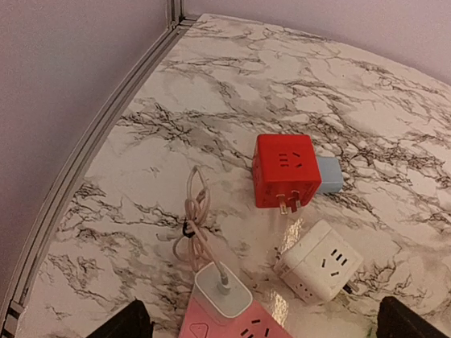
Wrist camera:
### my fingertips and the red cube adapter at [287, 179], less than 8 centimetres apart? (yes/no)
No

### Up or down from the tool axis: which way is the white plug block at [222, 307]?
Down

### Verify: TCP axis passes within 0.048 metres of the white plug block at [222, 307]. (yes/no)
No

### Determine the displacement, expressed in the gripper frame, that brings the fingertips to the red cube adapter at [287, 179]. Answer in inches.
Right 0.9 inches, down 0.9 inches, forward 6.7 inches

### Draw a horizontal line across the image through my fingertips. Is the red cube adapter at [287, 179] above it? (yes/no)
Yes

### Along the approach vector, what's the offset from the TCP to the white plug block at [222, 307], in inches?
Approximately 2.3 inches

